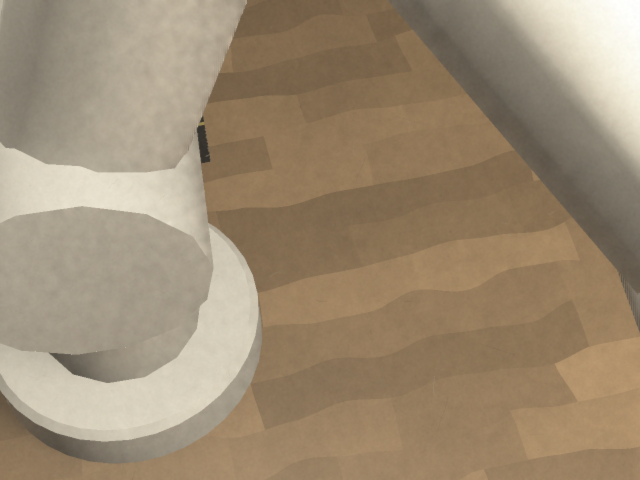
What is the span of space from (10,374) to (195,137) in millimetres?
166

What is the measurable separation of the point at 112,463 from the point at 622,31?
394mm

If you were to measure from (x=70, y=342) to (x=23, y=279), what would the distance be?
54 mm

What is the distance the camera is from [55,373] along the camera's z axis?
1.855 feet

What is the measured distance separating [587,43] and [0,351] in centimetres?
39.9

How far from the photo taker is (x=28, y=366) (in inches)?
22.36

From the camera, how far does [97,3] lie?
36.3 centimetres

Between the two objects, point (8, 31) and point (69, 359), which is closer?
point (8, 31)

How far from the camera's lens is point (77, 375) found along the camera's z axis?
564 millimetres

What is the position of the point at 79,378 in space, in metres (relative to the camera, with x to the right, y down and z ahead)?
(-0.119, 0.069, 0.564)

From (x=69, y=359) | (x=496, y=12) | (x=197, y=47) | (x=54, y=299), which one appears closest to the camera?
(x=496, y=12)

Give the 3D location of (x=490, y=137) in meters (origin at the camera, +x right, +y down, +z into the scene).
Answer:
(0.103, -0.062, 0.688)

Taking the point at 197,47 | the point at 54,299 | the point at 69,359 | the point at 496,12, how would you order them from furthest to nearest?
the point at 69,359 > the point at 54,299 > the point at 197,47 > the point at 496,12

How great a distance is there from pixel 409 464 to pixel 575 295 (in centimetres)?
13.7

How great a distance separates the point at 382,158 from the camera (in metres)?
0.68

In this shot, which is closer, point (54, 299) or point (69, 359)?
point (54, 299)

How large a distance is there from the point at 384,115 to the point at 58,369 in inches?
10.16

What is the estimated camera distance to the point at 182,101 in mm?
412

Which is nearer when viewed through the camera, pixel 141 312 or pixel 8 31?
pixel 8 31

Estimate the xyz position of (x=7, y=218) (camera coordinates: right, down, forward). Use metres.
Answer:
(-0.114, -0.008, 0.413)

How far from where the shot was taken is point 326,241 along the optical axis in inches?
25.52

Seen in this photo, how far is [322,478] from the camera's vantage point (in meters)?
0.57

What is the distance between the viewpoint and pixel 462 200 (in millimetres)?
662
